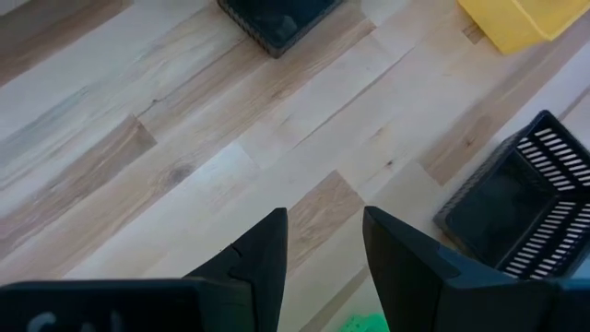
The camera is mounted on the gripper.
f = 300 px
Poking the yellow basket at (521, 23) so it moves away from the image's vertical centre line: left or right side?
Left
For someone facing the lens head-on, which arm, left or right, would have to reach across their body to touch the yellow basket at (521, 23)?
Right
